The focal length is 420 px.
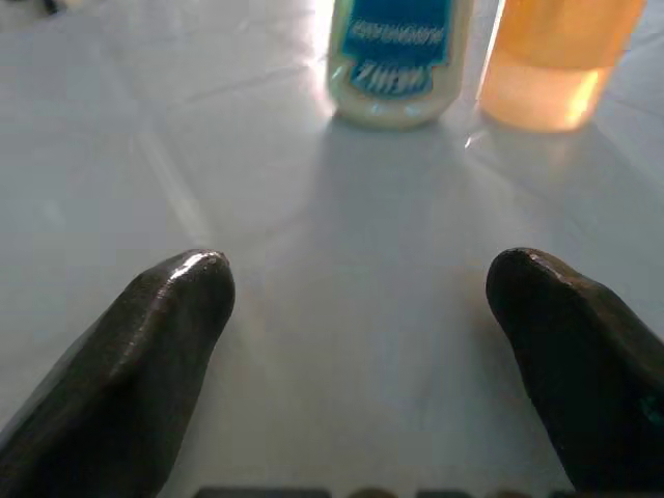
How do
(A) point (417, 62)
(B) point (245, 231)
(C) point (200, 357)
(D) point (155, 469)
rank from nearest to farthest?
(D) point (155, 469)
(C) point (200, 357)
(B) point (245, 231)
(A) point (417, 62)

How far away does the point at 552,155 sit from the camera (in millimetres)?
170

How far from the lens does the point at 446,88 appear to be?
0.175 m

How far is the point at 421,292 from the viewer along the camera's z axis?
0.115m

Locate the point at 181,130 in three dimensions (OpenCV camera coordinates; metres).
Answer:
(-0.070, -0.053, 0.188)

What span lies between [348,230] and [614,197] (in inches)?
3.83

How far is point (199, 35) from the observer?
29.4 centimetres

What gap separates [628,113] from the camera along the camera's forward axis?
196 millimetres

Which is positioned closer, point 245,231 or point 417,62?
point 245,231

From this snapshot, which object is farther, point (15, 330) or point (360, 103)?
point (360, 103)

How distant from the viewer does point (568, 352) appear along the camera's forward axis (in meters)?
0.072

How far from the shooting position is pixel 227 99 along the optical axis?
21.2cm

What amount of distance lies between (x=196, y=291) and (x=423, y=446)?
55 mm

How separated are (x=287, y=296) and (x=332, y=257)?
0.064 ft

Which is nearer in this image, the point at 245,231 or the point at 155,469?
the point at 155,469

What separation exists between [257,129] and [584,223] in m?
0.135

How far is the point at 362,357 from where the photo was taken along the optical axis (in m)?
0.101

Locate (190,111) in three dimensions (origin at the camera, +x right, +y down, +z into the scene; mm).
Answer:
(-71, -66, 203)

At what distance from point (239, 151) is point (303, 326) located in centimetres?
9.4

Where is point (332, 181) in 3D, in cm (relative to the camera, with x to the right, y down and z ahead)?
(-0.1, -2.5, 15.7)

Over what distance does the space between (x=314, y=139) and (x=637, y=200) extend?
0.406 ft

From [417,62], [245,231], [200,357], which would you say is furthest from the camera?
[417,62]

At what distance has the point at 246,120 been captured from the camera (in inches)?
7.61
